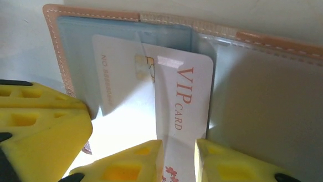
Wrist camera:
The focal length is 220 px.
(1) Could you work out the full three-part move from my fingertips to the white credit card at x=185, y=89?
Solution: I'd say 0.2 cm right, 2.8 cm up and 0.4 cm forward.
